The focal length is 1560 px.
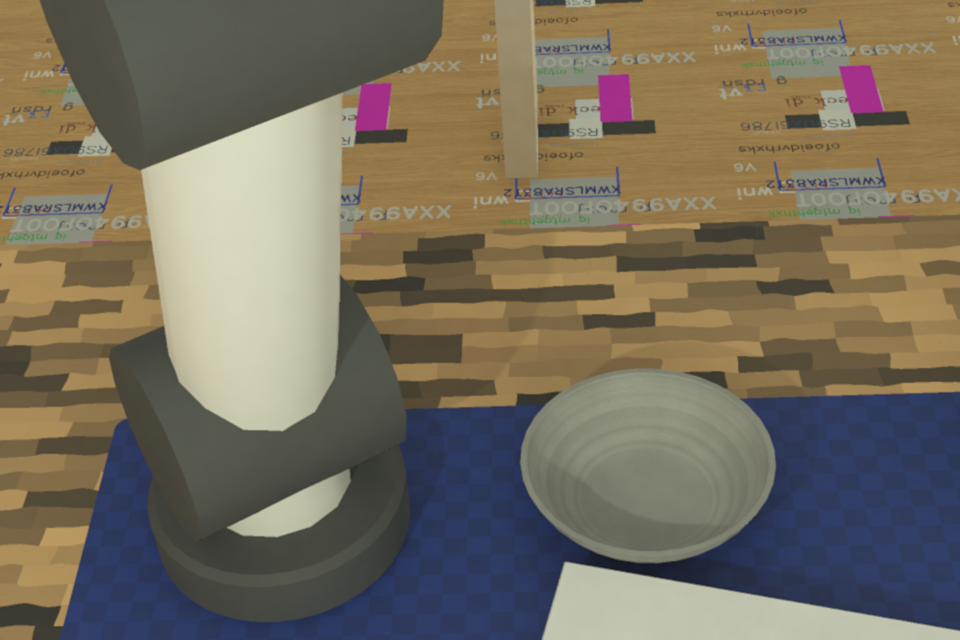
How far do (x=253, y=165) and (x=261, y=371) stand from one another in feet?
0.439

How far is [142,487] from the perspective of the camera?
82.3 centimetres

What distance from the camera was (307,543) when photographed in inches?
29.21

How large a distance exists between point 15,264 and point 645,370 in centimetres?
40.9

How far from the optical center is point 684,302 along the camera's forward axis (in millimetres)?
904

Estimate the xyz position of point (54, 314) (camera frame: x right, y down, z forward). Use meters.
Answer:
(-0.254, -0.003, 0.930)

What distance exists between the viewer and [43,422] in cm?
86.3

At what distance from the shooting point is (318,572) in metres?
0.732

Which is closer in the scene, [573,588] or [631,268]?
[573,588]

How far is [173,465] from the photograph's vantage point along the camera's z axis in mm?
690

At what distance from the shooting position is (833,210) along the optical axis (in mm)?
2076

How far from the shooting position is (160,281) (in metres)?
0.636

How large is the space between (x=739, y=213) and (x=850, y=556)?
135.8 cm

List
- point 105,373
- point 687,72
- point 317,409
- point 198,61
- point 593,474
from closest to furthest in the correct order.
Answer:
point 198,61, point 317,409, point 593,474, point 105,373, point 687,72

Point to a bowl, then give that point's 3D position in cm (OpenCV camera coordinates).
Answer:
(648,464), at (8.7, 7.5, 80.7)

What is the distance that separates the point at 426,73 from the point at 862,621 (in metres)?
1.772

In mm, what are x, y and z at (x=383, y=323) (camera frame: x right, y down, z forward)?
(-56, 2, 907)

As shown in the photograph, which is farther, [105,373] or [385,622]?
[105,373]
